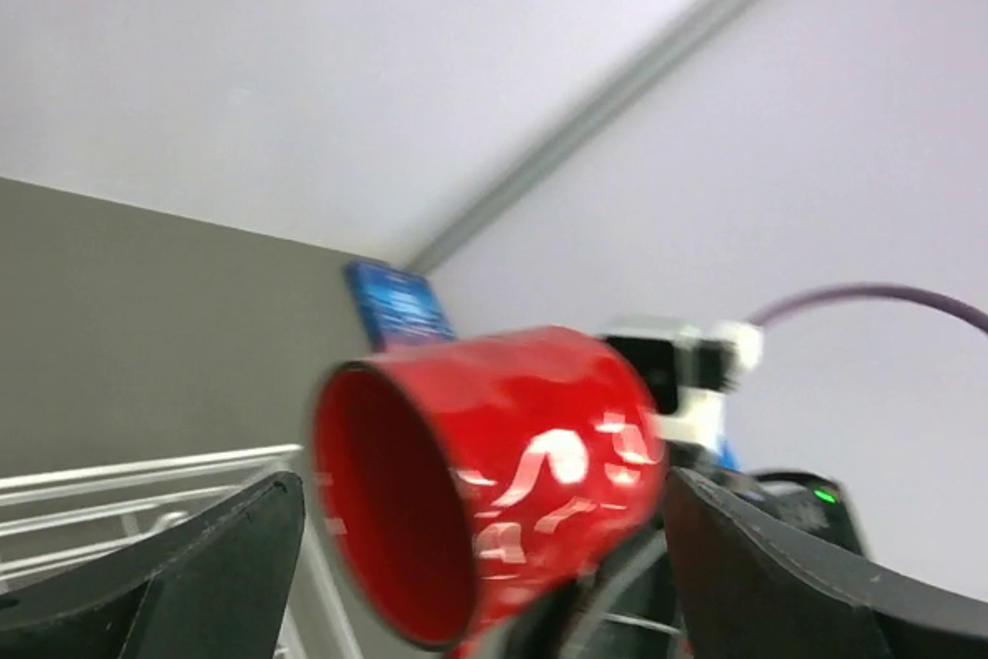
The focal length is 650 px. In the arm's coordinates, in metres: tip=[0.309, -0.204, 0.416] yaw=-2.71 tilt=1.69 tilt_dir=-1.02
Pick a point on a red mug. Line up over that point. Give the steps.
Red mug: at (488, 465)
Going straight down, the gripper lands at: (459, 497)
Offset right in the image ≈ 0.005 m
Offset up in the image ≈ 0.011 m
Image right, in the arm's axes = (cos(yaw), sin(yaw)) = (cos(-2.71), sin(-2.71)) = (-0.908, -0.418)
Image up, in the arm's axes = (-sin(yaw), cos(yaw)) = (0.418, -0.908)
Move = offset right · image right + offset up · image up = 0.005 · (-0.908, -0.418) + 0.011 · (0.418, -0.908) = (0.000, -0.012) m
Goal = tip + move = (0.309, -0.204) + (0.000, -0.012) = (0.309, -0.216) m
Distance to move = √(0.000² + (-0.012)²) = 0.012 m
Lined up before the move (within 0.02 m)? 0.012 < 0.02, so yes
